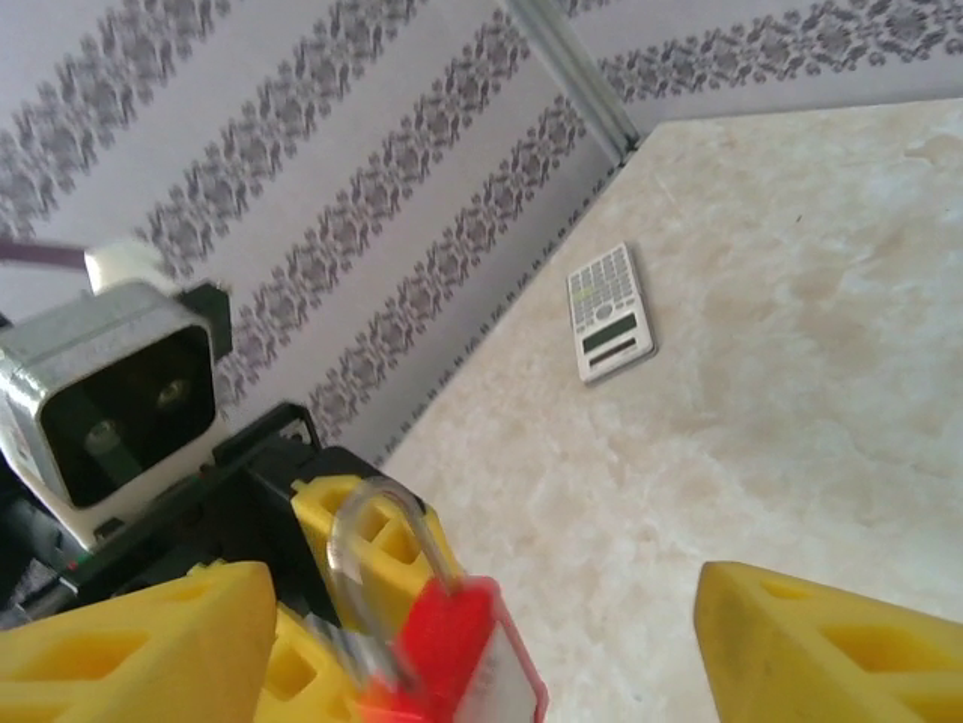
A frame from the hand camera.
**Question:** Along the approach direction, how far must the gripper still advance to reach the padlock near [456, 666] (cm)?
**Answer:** approximately 1.8 centimetres

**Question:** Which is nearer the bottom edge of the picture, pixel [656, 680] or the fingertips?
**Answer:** pixel [656, 680]

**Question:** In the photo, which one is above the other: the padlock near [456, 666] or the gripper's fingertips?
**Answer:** the gripper's fingertips

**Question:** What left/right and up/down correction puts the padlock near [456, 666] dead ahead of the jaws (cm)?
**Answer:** 0.6 centimetres left; 4.1 centimetres down

